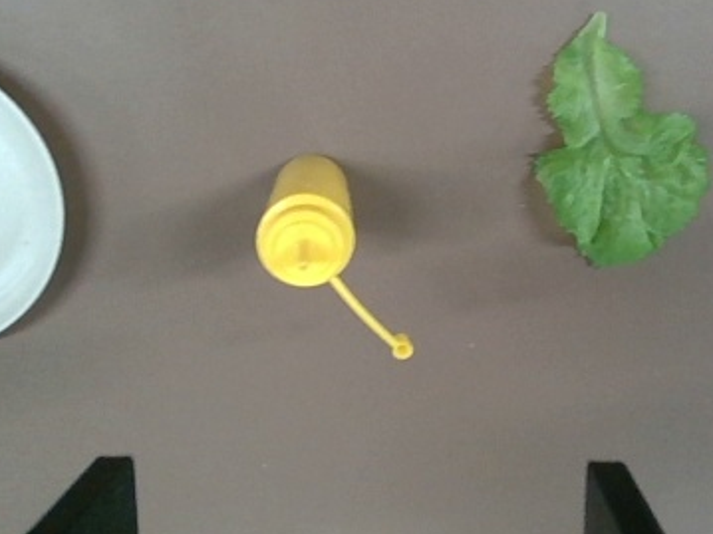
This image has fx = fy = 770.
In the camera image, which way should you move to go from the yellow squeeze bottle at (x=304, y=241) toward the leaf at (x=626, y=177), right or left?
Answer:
right
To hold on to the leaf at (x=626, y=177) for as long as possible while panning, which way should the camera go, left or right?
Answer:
right
